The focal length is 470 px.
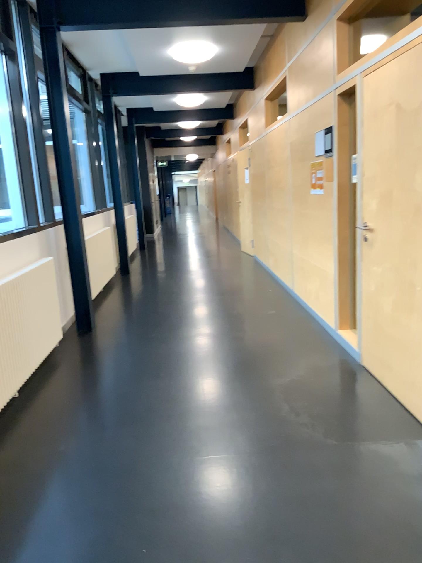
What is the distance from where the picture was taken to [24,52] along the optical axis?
13.1 ft

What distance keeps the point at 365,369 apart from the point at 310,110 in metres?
2.28

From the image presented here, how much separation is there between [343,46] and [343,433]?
2814mm

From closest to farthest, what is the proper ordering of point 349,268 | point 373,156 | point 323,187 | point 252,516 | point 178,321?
point 252,516 < point 373,156 < point 349,268 < point 323,187 < point 178,321

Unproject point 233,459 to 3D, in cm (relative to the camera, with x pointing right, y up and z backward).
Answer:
(12, -94, -238)

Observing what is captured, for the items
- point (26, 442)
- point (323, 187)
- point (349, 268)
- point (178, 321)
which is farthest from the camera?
point (178, 321)

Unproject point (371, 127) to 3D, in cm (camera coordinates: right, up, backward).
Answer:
(100, 91, -289)

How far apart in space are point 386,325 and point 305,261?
1713 mm

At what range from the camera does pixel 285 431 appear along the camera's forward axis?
8.63ft

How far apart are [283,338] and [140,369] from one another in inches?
51.2

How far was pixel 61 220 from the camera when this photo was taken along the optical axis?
4621 mm

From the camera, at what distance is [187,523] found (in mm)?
1954

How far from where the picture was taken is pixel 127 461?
2420mm

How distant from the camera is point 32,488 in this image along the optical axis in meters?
2.24

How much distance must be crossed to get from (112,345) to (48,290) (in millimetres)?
746

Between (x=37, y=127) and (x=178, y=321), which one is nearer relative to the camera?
(x=37, y=127)

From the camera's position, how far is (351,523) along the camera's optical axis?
1.89m

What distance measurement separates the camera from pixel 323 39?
12.3 feet

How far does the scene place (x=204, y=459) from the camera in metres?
2.40

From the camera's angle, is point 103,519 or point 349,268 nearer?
point 103,519

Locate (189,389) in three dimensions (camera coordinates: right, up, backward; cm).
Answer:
(-15, -79, -325)

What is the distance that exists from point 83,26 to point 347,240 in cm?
299

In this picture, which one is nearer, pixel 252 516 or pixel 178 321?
pixel 252 516
